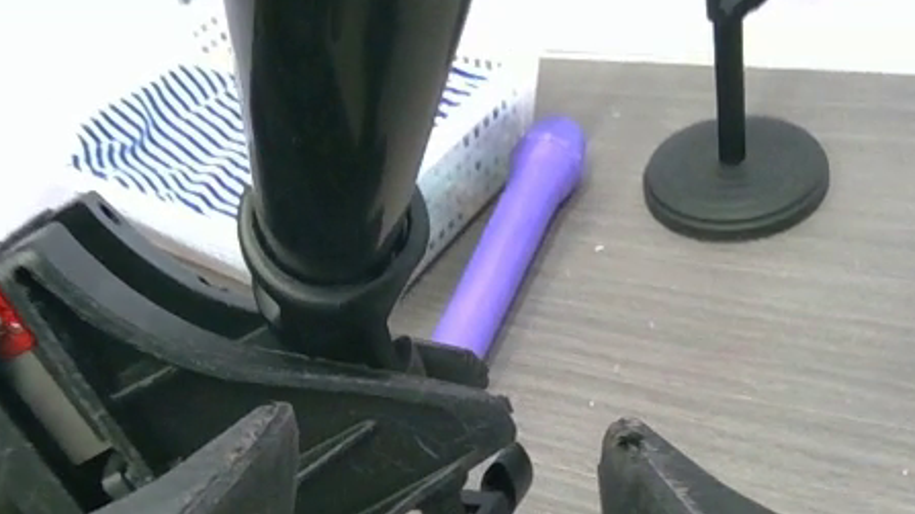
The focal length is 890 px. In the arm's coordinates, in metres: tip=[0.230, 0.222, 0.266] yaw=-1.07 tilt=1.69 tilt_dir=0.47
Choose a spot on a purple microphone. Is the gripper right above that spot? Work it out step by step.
Purple microphone: pixel (553, 144)
Where the gripper would land: below the picture
Gap right in the picture: about 0.011 m
Gap up in the picture: about 0.397 m
Picture right, in the arm's axes = (cos(yaw), sin(yaw)) = (cos(-1.07), sin(-1.07)) = (0.480, -0.877)
Picture up, in the arm's axes = (-sin(yaw), cos(yaw)) = (0.877, 0.480)
Move = gap right * picture right + gap up * picture up = 0.011 * (0.480, -0.877) + 0.397 * (0.877, 0.480) = (0.353, 0.181) m
Goal = tip + move = (0.230, 0.222) + (0.353, 0.181) = (0.583, 0.403) m
Length of the move = sqrt(0.353^2 + 0.181^2) = 0.397 m
Lined up (within 0.02 m)? 0.397 >= 0.02, so no
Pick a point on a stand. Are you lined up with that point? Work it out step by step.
Stand: pixel (735, 179)
Where the gripper would land: below the picture
Gap right in the picture: about 0.116 m
Gap up in the picture: about 0.363 m
Picture right, in the arm's axes = (cos(yaw), sin(yaw)) = (cos(-1.07), sin(-1.07)) = (0.480, -0.877)
Picture up, in the arm's axes = (-sin(yaw), cos(yaw)) = (0.877, 0.480)
Move = gap right * picture right + gap up * picture up = 0.116 * (0.480, -0.877) + 0.363 * (0.877, 0.480) = (0.374, 0.073) m
Goal = tip + move = (0.230, 0.222) + (0.374, 0.073) = (0.604, 0.295) m
Length of the move = sqrt(0.374^2 + 0.073^2) = 0.381 m
Lined up (within 0.02 m)? 0.381 >= 0.02, so no
